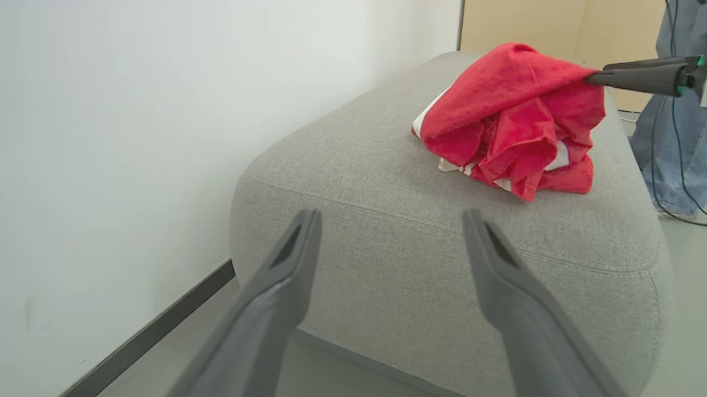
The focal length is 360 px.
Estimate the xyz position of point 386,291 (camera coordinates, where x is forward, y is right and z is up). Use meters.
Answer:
(0.433, 0.041, -0.113)

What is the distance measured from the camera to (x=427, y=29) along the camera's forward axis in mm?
1441

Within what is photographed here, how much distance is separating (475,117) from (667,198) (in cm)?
97.8

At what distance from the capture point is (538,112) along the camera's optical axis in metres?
0.329

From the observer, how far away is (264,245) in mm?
517

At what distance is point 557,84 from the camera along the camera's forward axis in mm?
315

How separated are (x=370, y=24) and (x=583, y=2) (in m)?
1.142

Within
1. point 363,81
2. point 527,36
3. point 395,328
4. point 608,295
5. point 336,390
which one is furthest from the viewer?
point 527,36

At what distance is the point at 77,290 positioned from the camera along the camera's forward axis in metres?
0.579

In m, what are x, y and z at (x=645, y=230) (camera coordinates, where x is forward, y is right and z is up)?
(0.357, 0.326, -0.036)

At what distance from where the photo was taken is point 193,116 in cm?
66.6

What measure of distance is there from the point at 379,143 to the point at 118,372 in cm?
60.5

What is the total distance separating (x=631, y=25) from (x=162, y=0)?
179.0 cm

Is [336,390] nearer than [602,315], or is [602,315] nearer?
[602,315]

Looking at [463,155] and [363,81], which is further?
[363,81]

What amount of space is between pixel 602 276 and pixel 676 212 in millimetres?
947

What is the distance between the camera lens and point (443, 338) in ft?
1.372

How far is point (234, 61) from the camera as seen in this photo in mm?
708

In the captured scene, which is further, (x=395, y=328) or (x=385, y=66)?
(x=385, y=66)

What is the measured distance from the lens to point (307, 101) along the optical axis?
919 millimetres

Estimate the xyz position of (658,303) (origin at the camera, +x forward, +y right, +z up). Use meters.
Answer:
(0.322, 0.309, -0.108)

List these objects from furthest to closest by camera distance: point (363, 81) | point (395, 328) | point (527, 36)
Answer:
point (527, 36) → point (363, 81) → point (395, 328)

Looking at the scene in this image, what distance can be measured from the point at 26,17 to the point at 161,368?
56.4 centimetres
